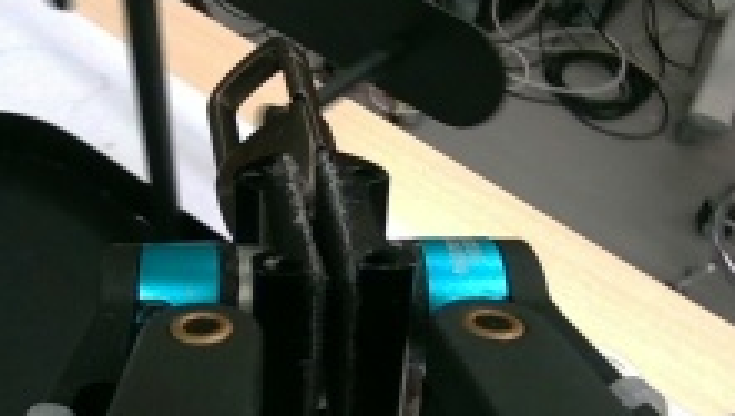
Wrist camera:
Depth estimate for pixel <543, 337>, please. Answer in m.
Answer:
0.076m
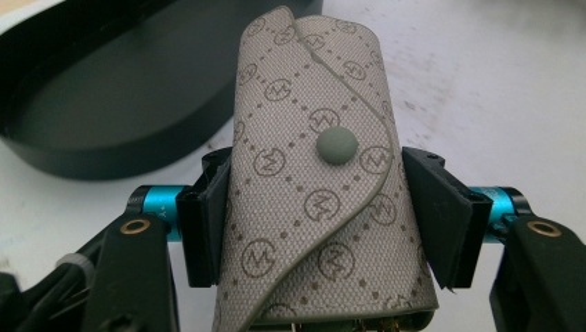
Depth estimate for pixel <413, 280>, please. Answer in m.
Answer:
0.074m
